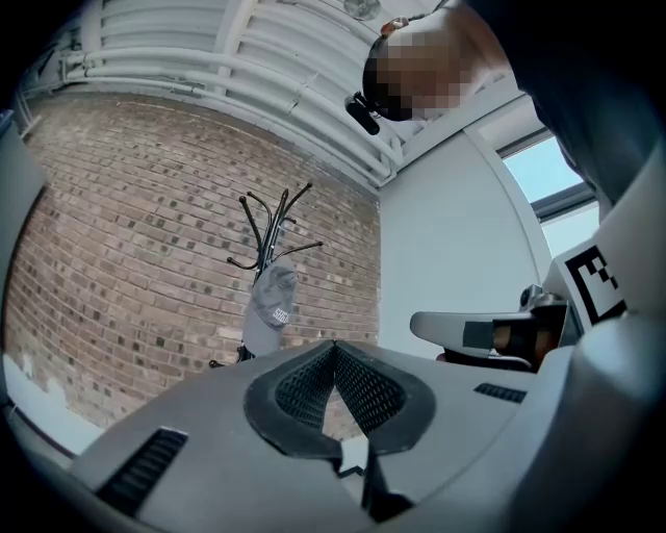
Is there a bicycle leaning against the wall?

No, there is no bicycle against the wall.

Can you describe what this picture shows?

A wide-angle view past a gripper's dark jaws shows a coat stand with a grey cap hanging on it in front of a brick wall, with a person leaning in at the upper right.

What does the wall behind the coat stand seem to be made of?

It seems to be made of brick.

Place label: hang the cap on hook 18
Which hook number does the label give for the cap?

The label gives hook 18.

Estimate the camera's range to the cap at (273, 299). Answer in centimeters. Just the number.

36.9

